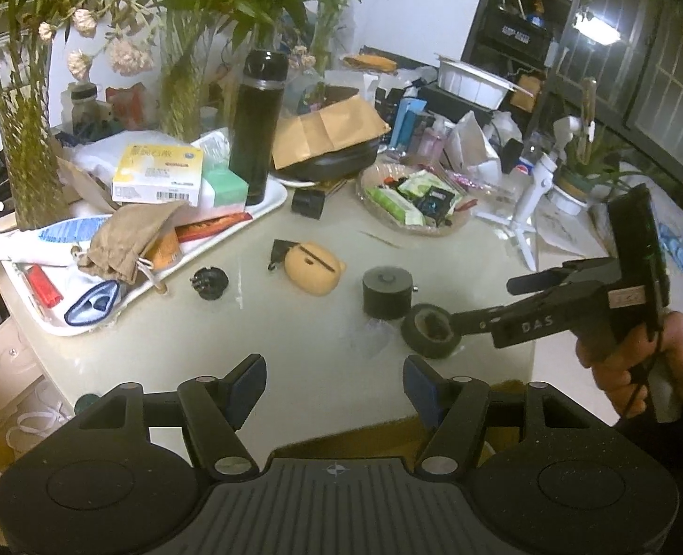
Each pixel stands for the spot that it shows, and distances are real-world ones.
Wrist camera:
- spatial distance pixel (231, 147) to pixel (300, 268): 231 millimetres
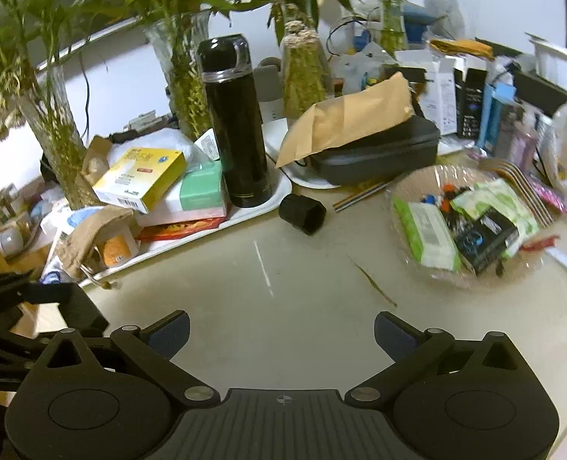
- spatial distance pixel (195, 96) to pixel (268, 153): 170 millimetres
